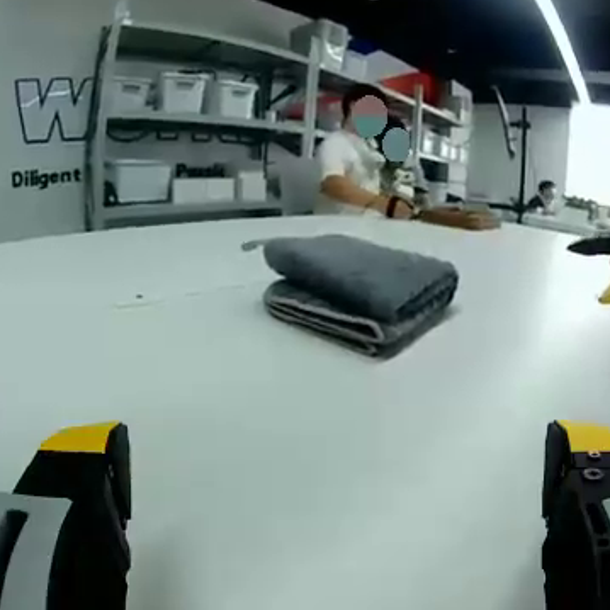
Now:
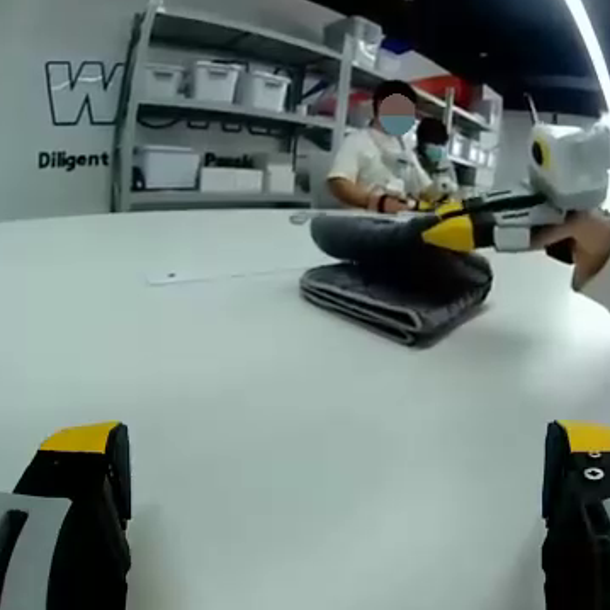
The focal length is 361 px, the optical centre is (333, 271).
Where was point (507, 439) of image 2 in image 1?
[474, 447]
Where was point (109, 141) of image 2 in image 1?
[80, 157]
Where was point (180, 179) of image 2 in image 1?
[153, 191]
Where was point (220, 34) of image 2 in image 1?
[186, 44]
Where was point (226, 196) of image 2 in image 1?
[199, 206]
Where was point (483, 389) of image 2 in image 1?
[450, 397]
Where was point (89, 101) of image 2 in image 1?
[59, 117]
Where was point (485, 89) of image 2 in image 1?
[453, 85]
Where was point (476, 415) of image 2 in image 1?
[443, 424]
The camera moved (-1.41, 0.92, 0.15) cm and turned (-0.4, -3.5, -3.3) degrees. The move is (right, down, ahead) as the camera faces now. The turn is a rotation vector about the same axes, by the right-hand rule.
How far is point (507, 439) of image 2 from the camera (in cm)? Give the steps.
Match in image 1: (474, 447)
Lens distortion: too large to triangulate
Estimated depth ≈ 18.3 cm
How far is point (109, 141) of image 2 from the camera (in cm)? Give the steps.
Match in image 1: (80, 157)
Lens distortion: too large to triangulate
Estimated depth ≈ 207.9 cm
